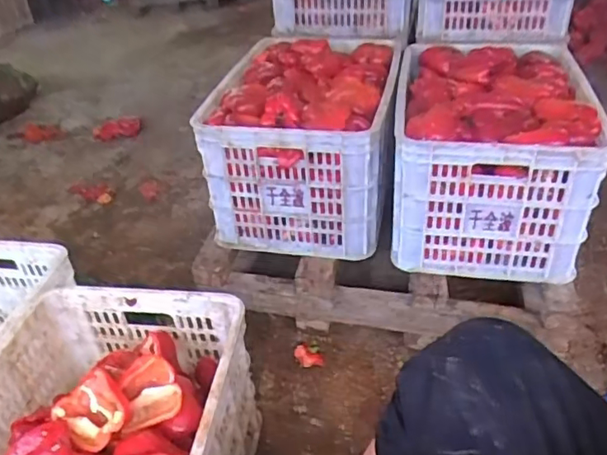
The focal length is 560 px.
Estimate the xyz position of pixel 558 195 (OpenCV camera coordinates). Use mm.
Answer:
(432, -54, 944)

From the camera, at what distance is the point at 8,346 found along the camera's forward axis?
821 millimetres

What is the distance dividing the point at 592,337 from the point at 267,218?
705 mm

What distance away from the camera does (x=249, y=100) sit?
42.84 inches

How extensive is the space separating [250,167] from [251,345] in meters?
0.379

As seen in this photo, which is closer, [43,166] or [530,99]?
[530,99]

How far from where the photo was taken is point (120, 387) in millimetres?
771

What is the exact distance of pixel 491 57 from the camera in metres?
1.211

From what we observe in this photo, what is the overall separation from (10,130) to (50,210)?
2.167 ft

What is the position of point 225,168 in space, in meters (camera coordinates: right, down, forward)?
(-0.151, -0.114, 1.079)

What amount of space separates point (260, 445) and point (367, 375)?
252mm

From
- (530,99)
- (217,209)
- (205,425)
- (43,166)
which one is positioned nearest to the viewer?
(205,425)

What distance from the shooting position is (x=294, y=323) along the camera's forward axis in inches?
46.77

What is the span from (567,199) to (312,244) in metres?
0.485

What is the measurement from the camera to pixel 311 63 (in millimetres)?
1281

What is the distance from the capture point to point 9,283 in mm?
1094

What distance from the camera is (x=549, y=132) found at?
93.8 centimetres

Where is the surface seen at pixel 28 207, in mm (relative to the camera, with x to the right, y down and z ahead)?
(-824, -61, 1670)

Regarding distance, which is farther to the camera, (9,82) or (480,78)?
(9,82)

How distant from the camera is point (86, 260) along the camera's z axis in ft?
4.677

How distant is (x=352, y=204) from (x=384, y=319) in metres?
0.246

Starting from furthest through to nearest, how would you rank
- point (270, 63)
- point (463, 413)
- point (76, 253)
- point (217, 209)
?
point (76, 253)
point (270, 63)
point (217, 209)
point (463, 413)

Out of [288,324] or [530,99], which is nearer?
[530,99]
